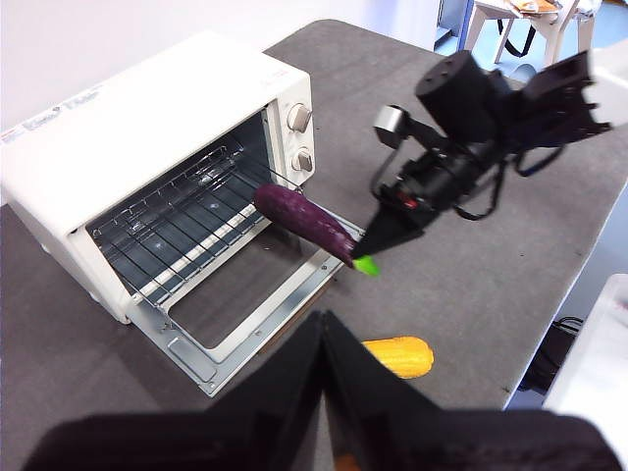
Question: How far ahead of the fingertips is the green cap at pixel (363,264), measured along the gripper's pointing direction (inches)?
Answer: 14.5 in

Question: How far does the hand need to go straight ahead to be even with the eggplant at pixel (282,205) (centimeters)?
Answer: 41.0 cm

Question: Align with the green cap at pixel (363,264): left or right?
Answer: right

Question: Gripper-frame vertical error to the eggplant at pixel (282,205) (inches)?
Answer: down 3.2 in

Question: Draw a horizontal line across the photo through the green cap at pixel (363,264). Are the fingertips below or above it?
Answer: below

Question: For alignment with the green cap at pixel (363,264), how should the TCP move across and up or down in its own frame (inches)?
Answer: right 1.9 in / down 5.5 in

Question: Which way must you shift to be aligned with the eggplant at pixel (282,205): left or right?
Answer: left

